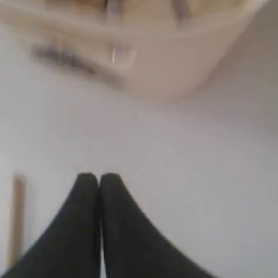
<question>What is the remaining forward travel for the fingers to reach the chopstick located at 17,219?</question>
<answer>12.6 cm</answer>
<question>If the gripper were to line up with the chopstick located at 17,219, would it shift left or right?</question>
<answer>Left</answer>
